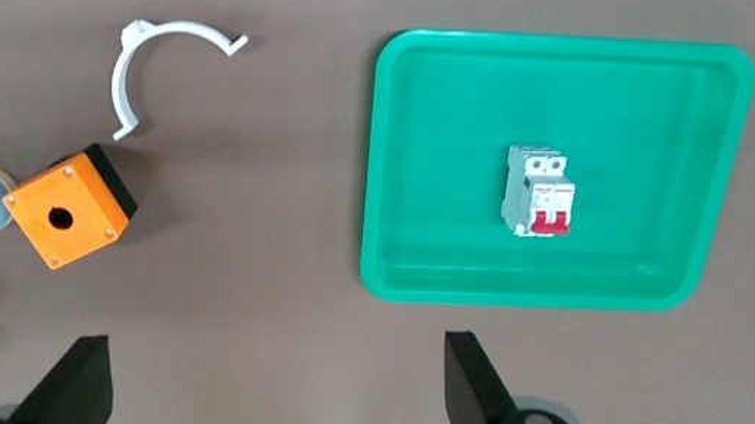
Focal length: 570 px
Query: I want a half-size crop that excludes the part of the green tray near column 645, row 116. Which half do I discard, right or left?
Result: right
Query: Is it true that the white clip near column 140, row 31 is anywhere but the right half of the image?
Result: yes
